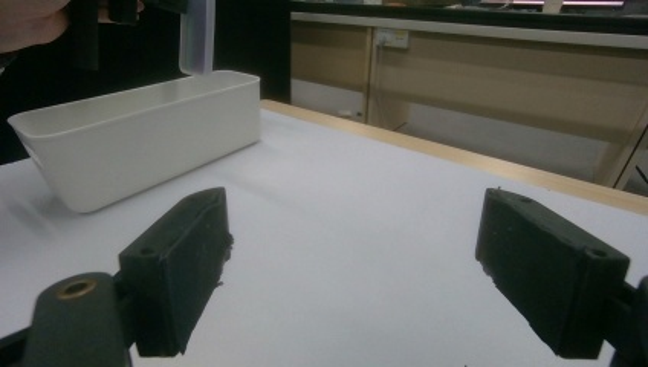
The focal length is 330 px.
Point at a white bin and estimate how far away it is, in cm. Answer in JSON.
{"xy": [110, 142], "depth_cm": 34.0}
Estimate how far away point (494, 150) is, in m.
2.033
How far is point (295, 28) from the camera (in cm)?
194.9
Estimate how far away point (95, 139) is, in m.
0.329
